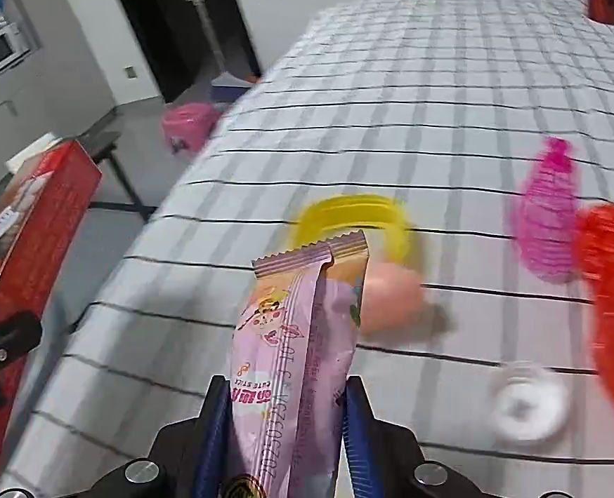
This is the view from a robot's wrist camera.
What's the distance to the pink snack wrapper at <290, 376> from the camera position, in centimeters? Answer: 10.9 cm.
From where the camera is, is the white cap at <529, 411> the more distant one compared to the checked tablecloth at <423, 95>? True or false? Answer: False.
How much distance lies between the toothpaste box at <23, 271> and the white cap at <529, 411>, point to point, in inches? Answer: 9.9 in.
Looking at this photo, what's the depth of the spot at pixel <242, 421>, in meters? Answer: 0.102 m.
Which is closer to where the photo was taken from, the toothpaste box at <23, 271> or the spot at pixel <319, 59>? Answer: The toothpaste box at <23, 271>.
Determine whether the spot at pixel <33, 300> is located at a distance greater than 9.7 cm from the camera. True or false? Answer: True.
